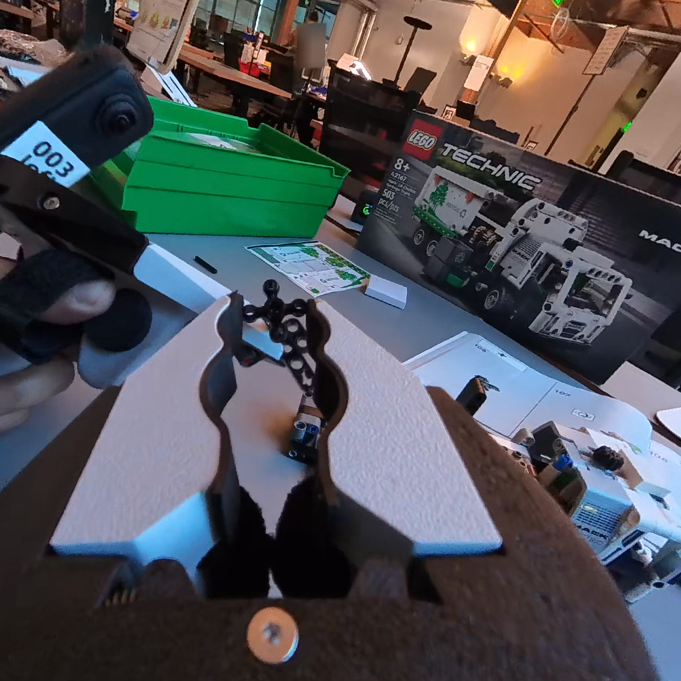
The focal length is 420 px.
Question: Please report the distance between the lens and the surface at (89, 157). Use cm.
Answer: Approx. 20.7 centimetres.

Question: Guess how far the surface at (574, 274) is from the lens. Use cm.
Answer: Approx. 51.3 centimetres.

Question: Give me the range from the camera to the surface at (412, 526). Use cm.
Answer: Approx. 6.8 centimetres.

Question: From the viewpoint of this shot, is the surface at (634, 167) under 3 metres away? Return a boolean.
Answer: True

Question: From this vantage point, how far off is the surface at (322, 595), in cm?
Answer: Approx. 18.5 centimetres.

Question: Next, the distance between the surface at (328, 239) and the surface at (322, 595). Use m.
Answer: Approx. 0.509 metres.

